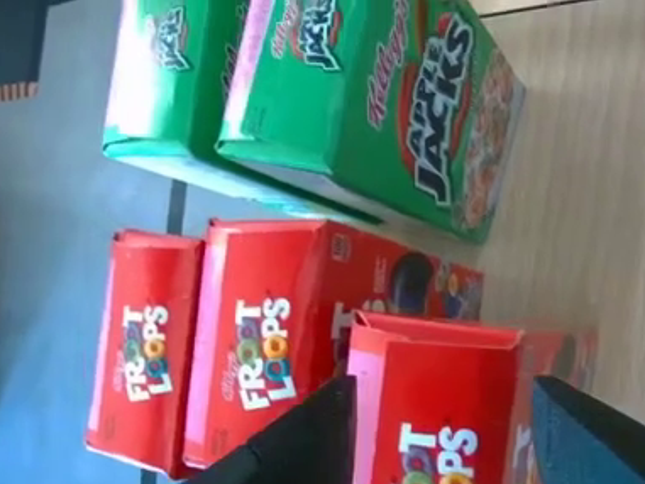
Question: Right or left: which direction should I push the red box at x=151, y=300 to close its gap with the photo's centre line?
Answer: Right

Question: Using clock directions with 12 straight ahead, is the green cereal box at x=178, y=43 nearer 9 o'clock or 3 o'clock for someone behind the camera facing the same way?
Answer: 9 o'clock

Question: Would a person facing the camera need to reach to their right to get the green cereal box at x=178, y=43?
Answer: Yes

